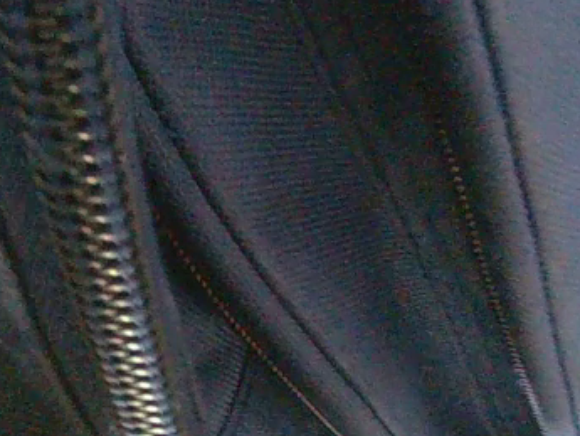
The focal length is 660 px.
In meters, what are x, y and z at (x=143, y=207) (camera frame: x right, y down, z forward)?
(-0.014, -0.001, 0.064)

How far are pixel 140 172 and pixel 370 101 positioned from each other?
35 mm

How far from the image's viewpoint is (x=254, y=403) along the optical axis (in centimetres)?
9.0

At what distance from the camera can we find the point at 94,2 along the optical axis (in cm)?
5.3

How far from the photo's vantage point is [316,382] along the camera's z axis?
9.3 centimetres

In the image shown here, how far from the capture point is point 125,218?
6.1 cm

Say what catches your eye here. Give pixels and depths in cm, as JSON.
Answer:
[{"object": "zipper track", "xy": [79, 207], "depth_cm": 5.9}]

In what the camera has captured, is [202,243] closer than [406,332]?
Yes

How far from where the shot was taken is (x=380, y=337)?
10.0 centimetres

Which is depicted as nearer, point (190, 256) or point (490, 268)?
point (190, 256)

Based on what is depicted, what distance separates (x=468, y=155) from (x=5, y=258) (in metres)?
0.058

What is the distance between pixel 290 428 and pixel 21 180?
0.058 metres

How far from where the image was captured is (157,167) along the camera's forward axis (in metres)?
0.069

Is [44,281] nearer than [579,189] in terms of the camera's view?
Yes

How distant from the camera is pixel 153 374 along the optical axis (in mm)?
68

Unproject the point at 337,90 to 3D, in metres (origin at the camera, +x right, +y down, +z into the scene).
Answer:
(0.006, -0.016, 0.084)

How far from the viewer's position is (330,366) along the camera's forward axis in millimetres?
94

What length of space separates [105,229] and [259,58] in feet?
0.093
